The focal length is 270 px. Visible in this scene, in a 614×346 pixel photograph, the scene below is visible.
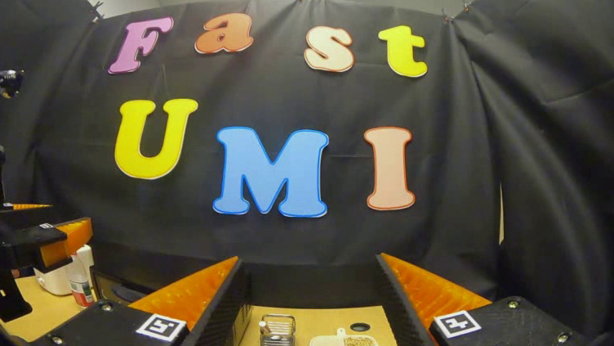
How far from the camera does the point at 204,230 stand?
738 millimetres

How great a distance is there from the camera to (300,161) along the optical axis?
770 mm

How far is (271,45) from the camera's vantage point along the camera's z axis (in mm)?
843

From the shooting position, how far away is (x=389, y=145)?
782mm

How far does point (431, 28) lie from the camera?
35.17 inches

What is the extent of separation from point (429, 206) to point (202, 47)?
3.395ft

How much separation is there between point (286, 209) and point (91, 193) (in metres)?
0.722

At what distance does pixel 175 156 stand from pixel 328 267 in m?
0.606

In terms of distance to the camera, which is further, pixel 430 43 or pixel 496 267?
pixel 430 43

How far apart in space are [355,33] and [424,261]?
3.163ft

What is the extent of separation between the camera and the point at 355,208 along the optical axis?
756 mm

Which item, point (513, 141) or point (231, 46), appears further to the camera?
point (231, 46)

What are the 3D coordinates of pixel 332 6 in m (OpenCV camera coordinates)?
(0.114, -0.810, 0.910)

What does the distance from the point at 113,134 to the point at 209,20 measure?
65.7 cm

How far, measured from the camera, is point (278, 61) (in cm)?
82.9

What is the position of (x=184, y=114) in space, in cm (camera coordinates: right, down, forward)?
(-40.6, -21.1, 77.9)

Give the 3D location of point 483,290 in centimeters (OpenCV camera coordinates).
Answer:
(58.8, 46.6, 64.6)

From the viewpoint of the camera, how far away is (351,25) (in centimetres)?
88.3

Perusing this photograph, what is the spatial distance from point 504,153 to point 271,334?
871 millimetres

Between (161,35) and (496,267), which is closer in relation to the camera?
(496,267)

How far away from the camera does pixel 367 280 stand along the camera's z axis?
722 mm
